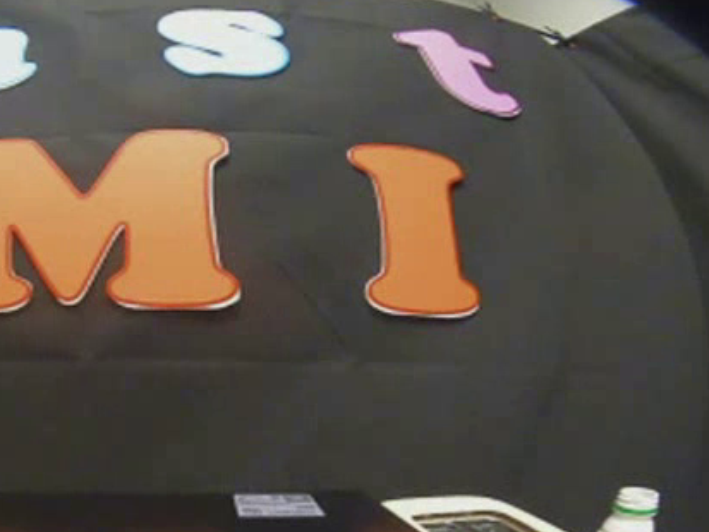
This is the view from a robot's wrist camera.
Q: What's the camera depth reading for the surface at [64, 308]?
A: It's about 64.2cm away.
Q: Which is the more distant of the surface at [443, 253] and the surface at [163, 299]?
A: The surface at [443, 253] is further.
Q: The surface at [256, 189] and the surface at [500, 146]: which is further from the camera?
A: The surface at [500, 146], by depth.
Q: What distance separates the surface at [23, 205] from the camera?
A: Looks like 65.1cm.
Q: Camera-to-surface at [224, 453] range?
A: I'd estimate 66.7cm.
